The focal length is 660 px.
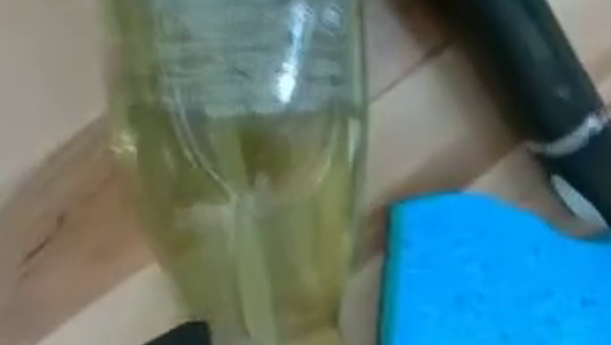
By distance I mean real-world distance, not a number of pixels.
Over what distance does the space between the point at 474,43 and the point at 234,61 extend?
0.313ft

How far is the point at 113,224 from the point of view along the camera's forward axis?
0.204 meters

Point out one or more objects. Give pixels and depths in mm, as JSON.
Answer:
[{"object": "blue sponge", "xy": [513, 299], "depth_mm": 219}]

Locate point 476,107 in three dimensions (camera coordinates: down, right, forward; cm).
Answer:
(-2.3, 6.1, 23.1)

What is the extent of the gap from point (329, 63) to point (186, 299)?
0.067 m

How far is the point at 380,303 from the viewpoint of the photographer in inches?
8.68

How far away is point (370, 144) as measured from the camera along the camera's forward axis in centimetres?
22.2

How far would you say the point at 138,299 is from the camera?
0.677ft

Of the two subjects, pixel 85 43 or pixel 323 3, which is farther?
pixel 85 43

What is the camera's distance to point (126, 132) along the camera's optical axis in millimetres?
153

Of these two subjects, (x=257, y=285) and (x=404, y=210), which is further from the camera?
(x=404, y=210)

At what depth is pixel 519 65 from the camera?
0.205 meters

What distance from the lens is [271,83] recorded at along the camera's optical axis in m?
0.149

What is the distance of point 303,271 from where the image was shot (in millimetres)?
163

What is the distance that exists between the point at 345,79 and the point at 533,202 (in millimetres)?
115

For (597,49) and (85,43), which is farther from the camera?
(597,49)

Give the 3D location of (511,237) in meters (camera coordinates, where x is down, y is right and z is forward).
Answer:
(0.022, 0.071, 0.219)

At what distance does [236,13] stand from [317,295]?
2.79 inches
